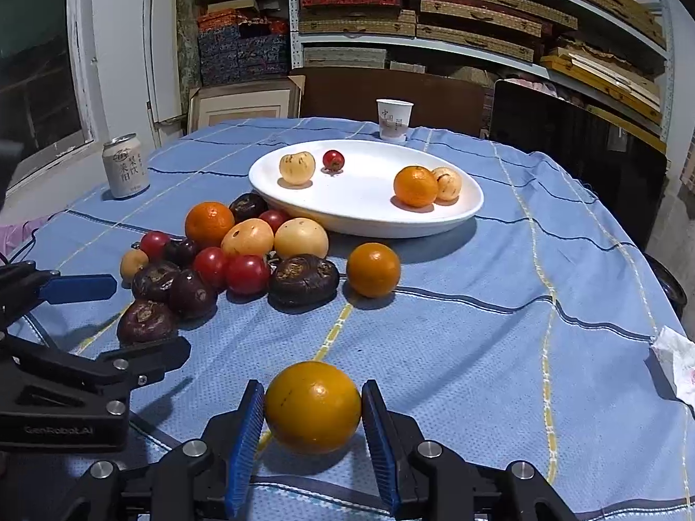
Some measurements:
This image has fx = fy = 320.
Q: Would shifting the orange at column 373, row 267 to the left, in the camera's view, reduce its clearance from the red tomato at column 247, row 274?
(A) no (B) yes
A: B
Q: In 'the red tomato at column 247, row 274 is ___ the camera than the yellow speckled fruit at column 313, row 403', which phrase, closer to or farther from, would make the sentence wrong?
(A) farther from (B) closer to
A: B
